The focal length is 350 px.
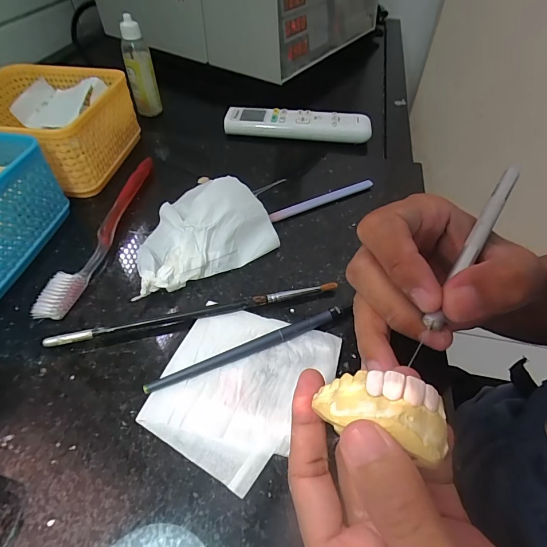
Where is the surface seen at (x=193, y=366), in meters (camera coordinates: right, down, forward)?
(-0.047, 0.055, 0.204)

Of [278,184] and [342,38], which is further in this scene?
[342,38]

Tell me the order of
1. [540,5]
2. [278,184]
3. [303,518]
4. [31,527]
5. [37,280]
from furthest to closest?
[540,5] → [278,184] → [37,280] → [31,527] → [303,518]

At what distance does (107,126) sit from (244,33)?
56.3cm

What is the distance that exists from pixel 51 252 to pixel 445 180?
4.100 ft

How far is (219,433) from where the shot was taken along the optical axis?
183mm

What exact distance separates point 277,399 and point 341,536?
0.076 meters

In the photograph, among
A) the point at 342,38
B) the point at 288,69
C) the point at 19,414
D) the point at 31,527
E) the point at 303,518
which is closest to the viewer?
the point at 303,518

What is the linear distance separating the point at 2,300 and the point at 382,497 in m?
0.266

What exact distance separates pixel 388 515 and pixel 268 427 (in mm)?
93

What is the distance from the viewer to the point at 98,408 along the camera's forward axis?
0.638 ft

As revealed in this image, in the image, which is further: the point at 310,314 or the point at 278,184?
the point at 278,184

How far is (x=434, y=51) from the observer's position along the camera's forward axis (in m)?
0.933

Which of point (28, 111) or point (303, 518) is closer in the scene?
point (303, 518)

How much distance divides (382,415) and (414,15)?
3.266 feet

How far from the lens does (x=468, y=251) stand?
163mm

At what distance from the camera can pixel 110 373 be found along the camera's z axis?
0.208 meters

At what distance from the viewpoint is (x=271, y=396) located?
198 mm

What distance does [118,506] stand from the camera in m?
0.164

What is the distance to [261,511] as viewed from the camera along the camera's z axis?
0.537 feet

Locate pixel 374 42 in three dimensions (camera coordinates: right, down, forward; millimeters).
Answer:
(213, -489, 740)

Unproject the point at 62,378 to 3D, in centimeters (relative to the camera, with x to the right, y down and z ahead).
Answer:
(-12.4, 6.2, 20.5)

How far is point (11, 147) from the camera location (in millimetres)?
273
